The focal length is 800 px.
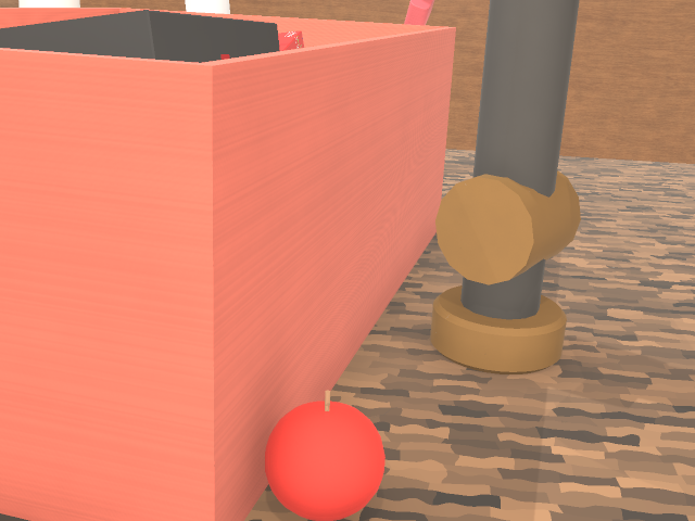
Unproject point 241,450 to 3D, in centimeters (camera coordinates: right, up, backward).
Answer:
(-5.0, -9.0, -37.8)

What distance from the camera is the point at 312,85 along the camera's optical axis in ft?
1.341

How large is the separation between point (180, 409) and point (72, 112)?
13.0cm

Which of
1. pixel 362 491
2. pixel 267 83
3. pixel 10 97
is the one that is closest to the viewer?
pixel 10 97

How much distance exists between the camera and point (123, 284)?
0.333 metres

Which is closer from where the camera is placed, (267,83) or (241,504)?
(267,83)

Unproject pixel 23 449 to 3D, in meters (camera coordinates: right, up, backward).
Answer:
(-0.151, -0.088, -0.375)

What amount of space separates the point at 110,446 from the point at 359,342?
0.860 ft

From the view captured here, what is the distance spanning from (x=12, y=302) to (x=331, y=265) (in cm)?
19.5

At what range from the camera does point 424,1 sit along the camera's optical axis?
1262 millimetres

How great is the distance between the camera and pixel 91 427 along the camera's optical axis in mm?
359

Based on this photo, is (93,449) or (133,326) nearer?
(133,326)

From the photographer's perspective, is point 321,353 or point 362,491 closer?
point 362,491

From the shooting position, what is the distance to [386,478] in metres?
0.435

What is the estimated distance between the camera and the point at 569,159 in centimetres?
136.7

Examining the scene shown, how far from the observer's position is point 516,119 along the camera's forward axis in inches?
20.69

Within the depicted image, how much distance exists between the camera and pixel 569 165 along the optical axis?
1.312 m

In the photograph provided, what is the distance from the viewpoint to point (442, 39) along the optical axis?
77.2 cm

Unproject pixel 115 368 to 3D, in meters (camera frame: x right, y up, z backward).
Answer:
(-0.100, -0.047, -0.346)

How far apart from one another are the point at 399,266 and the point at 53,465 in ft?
1.281

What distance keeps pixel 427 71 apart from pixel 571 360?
11.36 inches

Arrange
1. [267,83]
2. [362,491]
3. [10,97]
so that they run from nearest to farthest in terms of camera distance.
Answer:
[10,97] → [267,83] → [362,491]

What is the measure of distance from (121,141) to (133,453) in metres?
0.139
